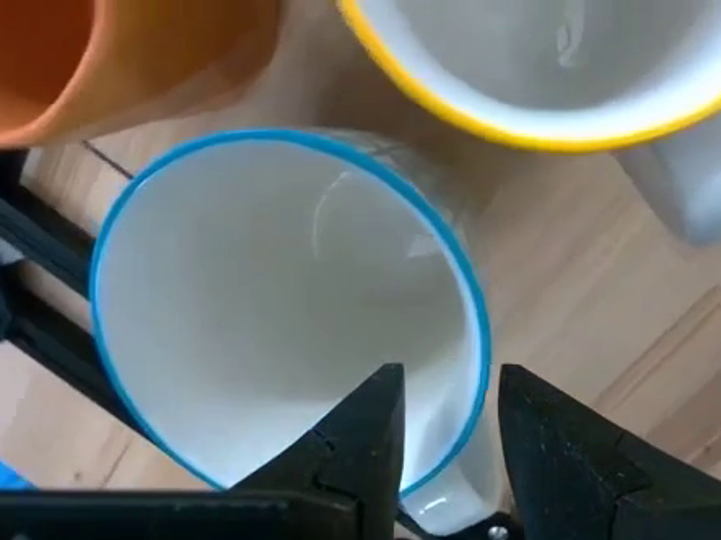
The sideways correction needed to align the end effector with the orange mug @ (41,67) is 125 millimetres to the left.
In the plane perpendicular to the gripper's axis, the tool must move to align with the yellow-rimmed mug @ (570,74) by 43 millimetres to the right and 66 millimetres up.
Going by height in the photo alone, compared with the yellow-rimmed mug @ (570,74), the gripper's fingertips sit lower.
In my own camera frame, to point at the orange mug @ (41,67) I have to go up.
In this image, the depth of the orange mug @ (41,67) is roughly 161 millimetres.
